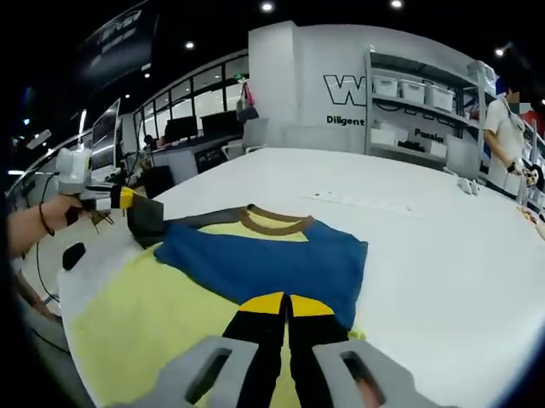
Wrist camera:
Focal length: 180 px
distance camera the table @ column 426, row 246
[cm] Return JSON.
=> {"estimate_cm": 23.2}
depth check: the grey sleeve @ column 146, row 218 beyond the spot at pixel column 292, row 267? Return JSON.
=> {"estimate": true}
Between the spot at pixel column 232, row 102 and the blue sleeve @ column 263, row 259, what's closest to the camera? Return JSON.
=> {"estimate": "blue sleeve @ column 263, row 259"}
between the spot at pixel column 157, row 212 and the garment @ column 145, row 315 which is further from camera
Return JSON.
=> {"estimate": "spot at pixel column 157, row 212"}
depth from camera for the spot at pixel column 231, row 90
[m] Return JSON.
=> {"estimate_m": 2.888}
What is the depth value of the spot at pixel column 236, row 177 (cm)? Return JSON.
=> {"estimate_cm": 56.6}
